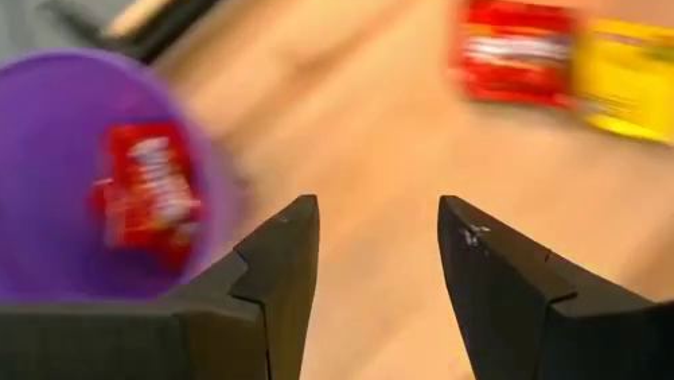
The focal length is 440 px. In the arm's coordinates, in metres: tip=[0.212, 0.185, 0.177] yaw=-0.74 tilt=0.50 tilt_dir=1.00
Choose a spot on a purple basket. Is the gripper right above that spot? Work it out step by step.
Purple basket: at (32, 167)
Spot straight below the gripper: (384, 211)
Offset right in the picture ≈ -0.209 m
Offset up in the picture ≈ 0.026 m
Picture right, in the arm's axes = (cos(yaw), sin(yaw)) = (cos(-0.74), sin(-0.74)) = (0.738, -0.674)
Picture up, in the arm's axes = (-sin(yaw), cos(yaw)) = (0.674, 0.738)
Move = offset right × picture right + offset up × picture up = -0.209 × (0.738, -0.674) + 0.026 × (0.674, 0.738) = (-0.137, 0.160) m
Goal = tip + move = (0.212, 0.185) + (-0.137, 0.160) = (0.075, 0.345) m
Length of the move = √((-0.137)² + 0.160²) = 0.211 m
Lined up (within 0.02 m)? 0.211 ≥ 0.02, so no
